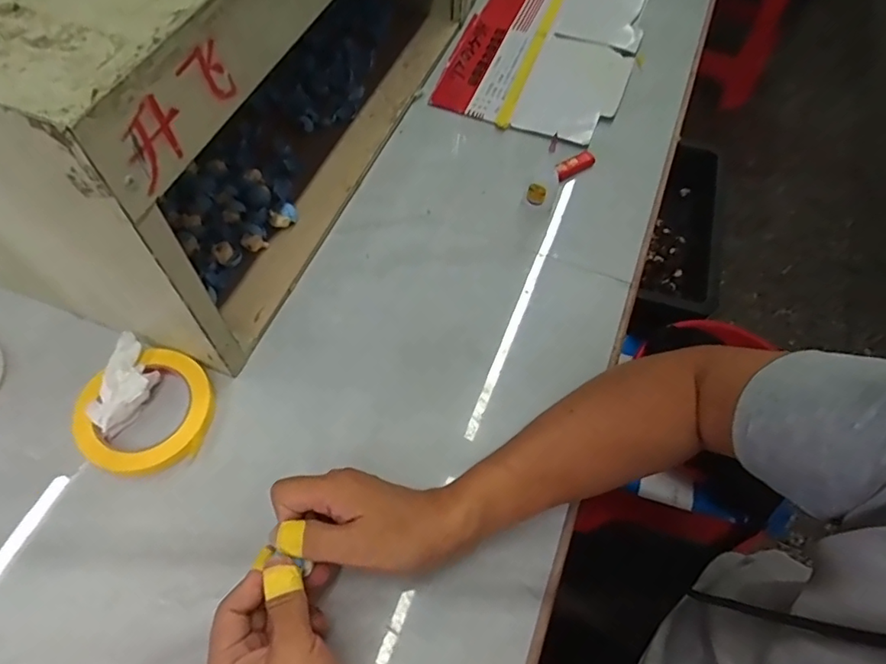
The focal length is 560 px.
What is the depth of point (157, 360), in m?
0.471
